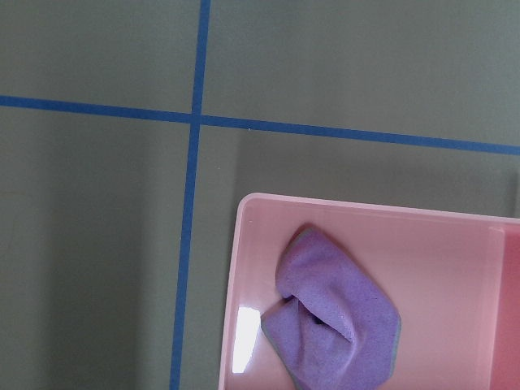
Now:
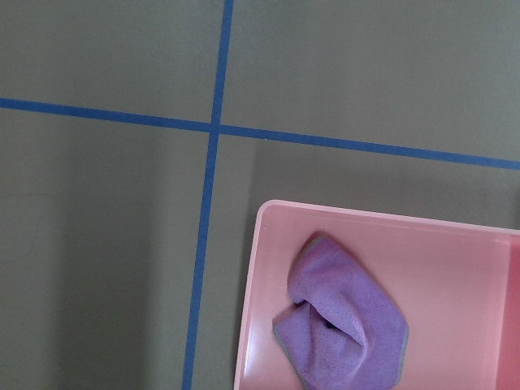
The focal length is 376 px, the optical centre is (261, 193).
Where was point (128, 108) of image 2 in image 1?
[104, 100]
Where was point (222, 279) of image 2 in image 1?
[207, 275]
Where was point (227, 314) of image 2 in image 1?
[214, 310]
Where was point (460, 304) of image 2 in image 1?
[454, 294]
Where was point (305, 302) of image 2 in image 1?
[293, 297]
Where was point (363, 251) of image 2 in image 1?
[353, 243]
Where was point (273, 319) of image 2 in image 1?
[261, 315]
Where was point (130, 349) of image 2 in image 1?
[114, 350]
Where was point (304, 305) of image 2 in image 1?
[292, 300]
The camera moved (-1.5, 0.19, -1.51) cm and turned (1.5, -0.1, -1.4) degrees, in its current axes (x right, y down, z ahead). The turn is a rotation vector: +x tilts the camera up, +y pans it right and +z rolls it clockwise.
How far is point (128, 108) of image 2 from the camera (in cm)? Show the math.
Same point in image 1: (104, 100)
Lens distortion: small
With the camera's turn undone = (104, 100) rotated by (-1.5, 0.1, 1.4) degrees = (108, 107)
Disparity in x = 108 − 128 = -20 px
Pixels from centre = 108 − 261 = -153 px
Depth = (focal length × move right − pixels from centre × move ahead) ÷ disparity = (376 × (-1.5) − (-153) × (-1.51)) ÷ (-20) = (-564 − 231.03) ÷ (-20) = -795.03 ÷ (-20) = 39.8 cm
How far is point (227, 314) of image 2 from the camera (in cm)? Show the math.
Same point in image 1: (214, 310)
Lens distortion: small
With the camera's turn undone = (214, 310) rotated by (-1.5, 0.1, 1.4) degrees = (211, 320)
Disparity in x = 211 − 227 = -16 px
Pixels from centre = 211 − 261 = -50 px
Depth = (focal length × move right − pixels from centre × move ahead) ÷ disparity = (376 × (-1.5) − (-50) × (-1.51)) ÷ (-16) = (-564 − 75.5) ÷ (-16) = -639.5 ÷ (-16) = 40.0 cm
